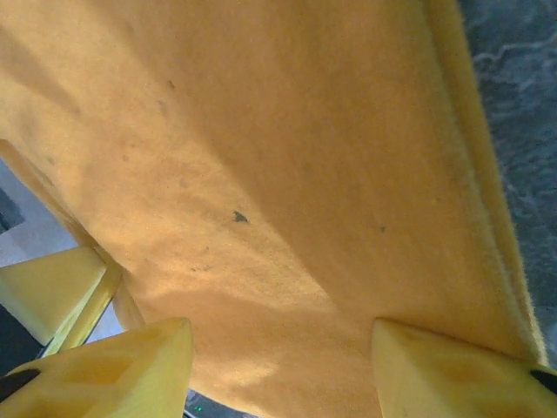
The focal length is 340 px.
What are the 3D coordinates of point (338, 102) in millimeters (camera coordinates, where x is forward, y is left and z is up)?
(61, -10, 19)

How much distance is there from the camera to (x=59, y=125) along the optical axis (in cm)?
11.2

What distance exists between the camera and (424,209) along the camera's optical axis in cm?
6.4

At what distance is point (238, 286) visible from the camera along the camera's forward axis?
0.360 ft

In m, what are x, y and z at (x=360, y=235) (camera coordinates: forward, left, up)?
(0.076, -0.018, -0.007)

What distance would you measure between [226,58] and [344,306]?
0.222 ft

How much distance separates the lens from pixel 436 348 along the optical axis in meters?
0.07

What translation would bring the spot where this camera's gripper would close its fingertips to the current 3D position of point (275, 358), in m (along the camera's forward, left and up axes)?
(0.026, 0.003, -0.018)

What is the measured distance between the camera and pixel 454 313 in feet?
0.24

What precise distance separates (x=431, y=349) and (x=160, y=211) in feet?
0.27

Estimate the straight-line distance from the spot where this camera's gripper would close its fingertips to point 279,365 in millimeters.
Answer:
34

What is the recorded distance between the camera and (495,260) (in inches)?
2.44

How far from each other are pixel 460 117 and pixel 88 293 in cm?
15.2

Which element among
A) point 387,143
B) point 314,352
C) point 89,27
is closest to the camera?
point 387,143

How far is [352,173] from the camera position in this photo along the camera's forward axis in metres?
0.07

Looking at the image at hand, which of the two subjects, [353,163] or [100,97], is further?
[100,97]

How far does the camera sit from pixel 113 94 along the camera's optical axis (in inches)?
3.60

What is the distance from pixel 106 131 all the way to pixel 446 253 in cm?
9.7

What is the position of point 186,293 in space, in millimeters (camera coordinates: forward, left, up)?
(130, 37, -33)

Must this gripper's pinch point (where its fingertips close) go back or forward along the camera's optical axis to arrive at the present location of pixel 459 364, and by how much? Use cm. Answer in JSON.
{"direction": "back", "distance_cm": 2.6}

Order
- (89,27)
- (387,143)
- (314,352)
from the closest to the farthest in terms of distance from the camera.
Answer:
(387,143)
(89,27)
(314,352)

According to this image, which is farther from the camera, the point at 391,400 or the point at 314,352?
the point at 314,352

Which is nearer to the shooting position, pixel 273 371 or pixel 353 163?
pixel 353 163

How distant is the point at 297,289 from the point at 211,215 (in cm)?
3.3

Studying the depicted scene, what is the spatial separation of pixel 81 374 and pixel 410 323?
73 millimetres

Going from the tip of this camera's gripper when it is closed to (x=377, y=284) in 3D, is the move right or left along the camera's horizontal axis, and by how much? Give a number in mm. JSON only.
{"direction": "right", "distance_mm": 23}

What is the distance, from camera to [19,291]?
12.7 centimetres
